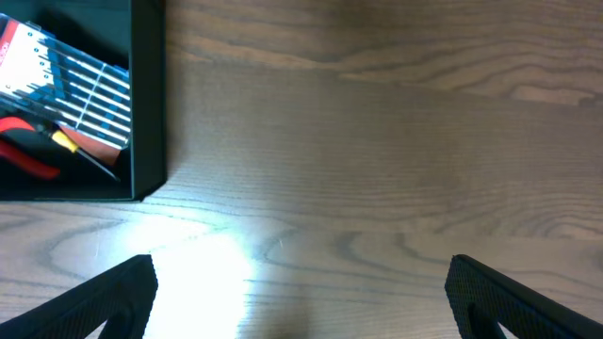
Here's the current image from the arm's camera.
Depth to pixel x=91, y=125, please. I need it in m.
0.296 m
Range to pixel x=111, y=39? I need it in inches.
12.1 in
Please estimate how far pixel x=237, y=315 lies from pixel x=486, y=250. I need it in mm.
333 mm
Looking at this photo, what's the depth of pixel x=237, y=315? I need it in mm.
368 mm
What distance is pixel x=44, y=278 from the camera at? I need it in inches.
13.0 in
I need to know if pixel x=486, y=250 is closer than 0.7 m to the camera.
Yes
